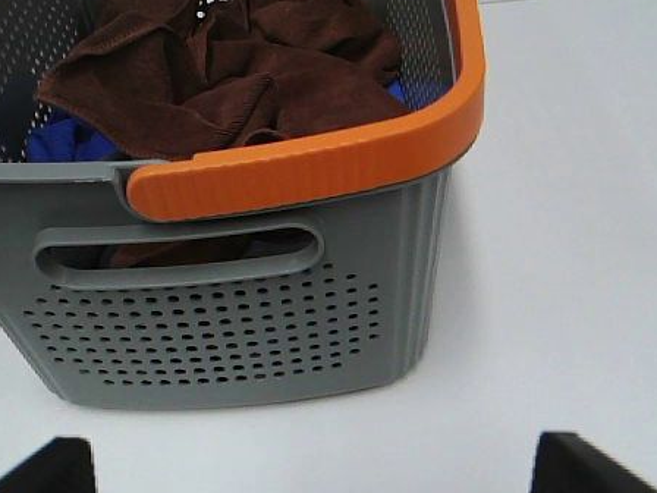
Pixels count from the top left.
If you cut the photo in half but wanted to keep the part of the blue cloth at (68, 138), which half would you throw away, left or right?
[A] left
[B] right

[B] right

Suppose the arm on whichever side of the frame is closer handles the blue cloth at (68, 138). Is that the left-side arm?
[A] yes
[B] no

[A] yes

